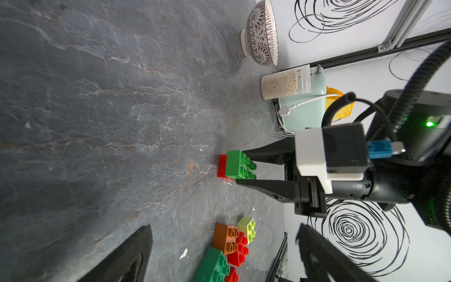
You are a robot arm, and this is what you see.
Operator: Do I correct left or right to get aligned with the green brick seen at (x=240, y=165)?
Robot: right
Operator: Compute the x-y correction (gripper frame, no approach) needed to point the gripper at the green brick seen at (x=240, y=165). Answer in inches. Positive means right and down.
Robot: [0.8, 1.1]
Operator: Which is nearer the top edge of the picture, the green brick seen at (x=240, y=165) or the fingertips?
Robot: the green brick seen at (x=240, y=165)
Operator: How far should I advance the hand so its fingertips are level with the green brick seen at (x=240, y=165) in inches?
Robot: 4.2
